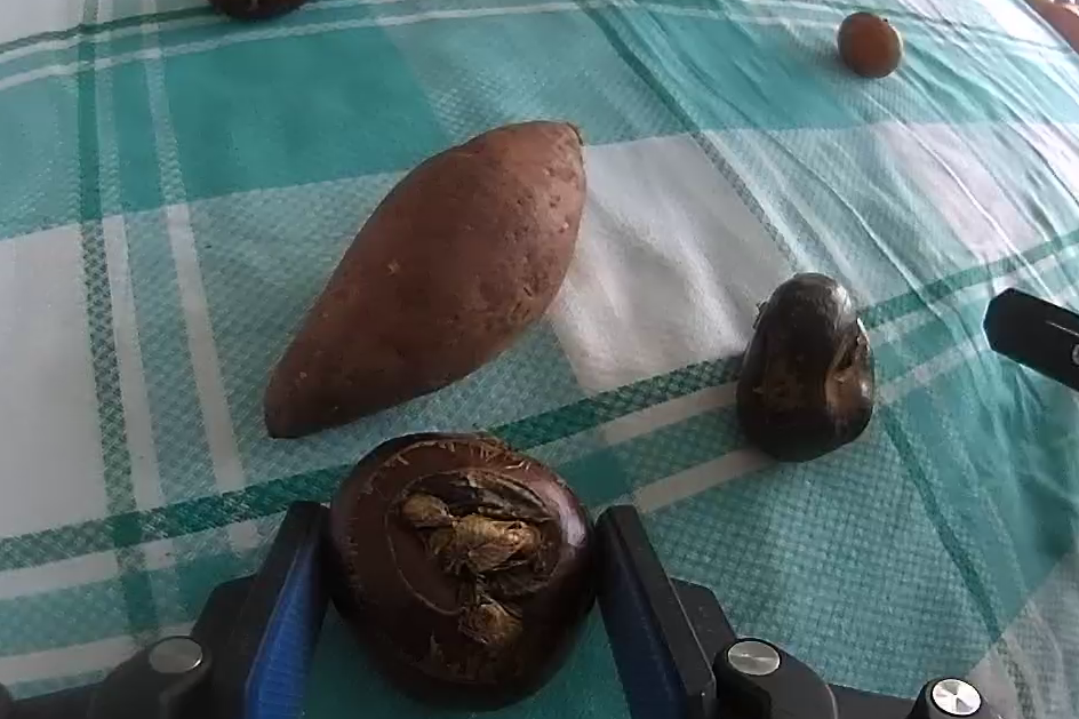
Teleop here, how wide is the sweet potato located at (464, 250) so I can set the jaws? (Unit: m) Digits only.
0.035

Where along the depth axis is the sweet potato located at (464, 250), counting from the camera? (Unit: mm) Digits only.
128

